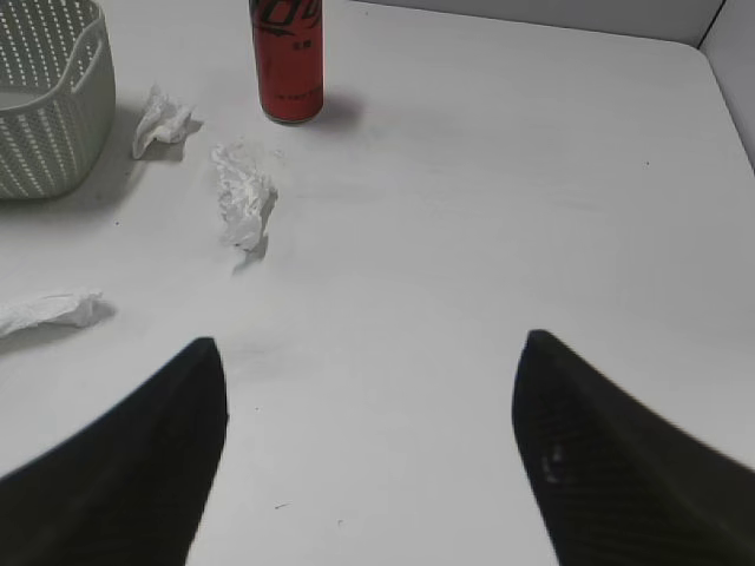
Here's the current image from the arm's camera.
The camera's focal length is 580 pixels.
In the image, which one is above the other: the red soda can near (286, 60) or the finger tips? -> the red soda can near (286, 60)
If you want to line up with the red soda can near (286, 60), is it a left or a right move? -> left
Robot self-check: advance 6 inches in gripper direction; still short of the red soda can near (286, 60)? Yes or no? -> yes
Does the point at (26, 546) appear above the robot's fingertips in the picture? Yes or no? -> no
